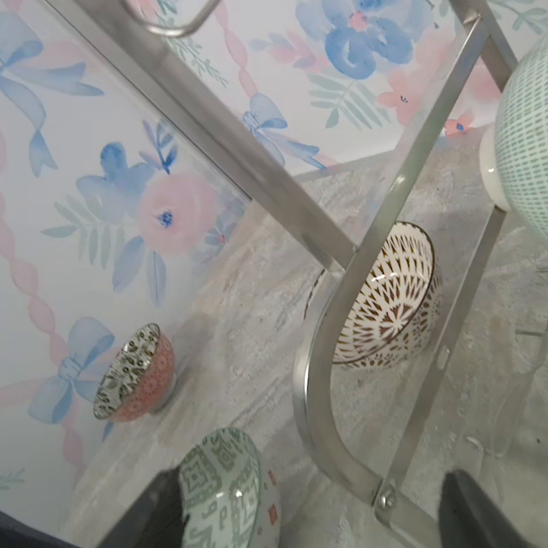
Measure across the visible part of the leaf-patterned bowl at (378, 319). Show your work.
Actual size ≈ 9.8 cm
Opposite edges: (370, 368), (428, 236)
Size in the image = √((428 − 370)² + (368 − 236)²) = 144 px
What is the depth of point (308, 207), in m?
0.173
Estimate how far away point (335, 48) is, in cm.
49.3
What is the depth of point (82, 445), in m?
0.647
